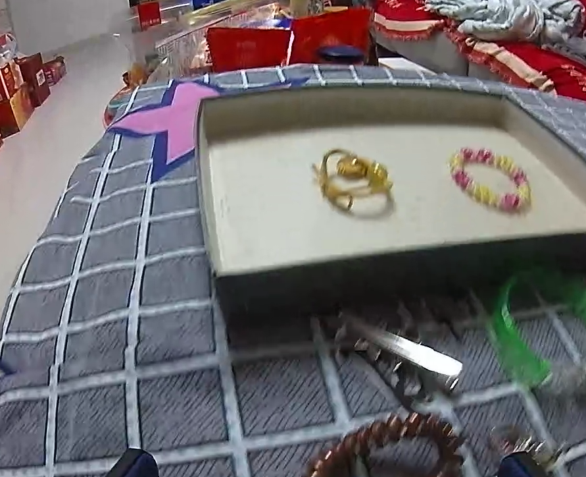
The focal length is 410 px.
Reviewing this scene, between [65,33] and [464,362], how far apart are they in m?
4.94

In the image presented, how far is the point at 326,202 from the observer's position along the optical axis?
251mm

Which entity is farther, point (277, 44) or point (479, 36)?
point (479, 36)

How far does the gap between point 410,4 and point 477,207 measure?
84.95 inches

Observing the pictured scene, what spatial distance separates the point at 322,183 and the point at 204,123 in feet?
0.39

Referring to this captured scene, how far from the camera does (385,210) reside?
9.58 inches

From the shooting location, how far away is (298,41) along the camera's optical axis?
2.331 feet

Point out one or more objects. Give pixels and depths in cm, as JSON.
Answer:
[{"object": "shallow beige tray", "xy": [427, 273], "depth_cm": 18.1}]

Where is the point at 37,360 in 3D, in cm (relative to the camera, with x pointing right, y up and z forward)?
(-13.1, -5.3, 17.0)

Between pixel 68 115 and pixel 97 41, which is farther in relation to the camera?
pixel 97 41

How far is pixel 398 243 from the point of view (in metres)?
0.22

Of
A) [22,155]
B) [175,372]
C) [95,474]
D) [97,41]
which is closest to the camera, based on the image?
[95,474]

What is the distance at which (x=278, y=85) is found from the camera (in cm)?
43.3

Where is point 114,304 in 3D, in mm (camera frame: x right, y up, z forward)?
(-93, -30, 195)

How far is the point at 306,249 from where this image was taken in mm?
219

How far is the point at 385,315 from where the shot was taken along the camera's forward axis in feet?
0.60

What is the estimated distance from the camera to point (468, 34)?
141.1 centimetres

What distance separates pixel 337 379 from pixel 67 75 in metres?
3.54
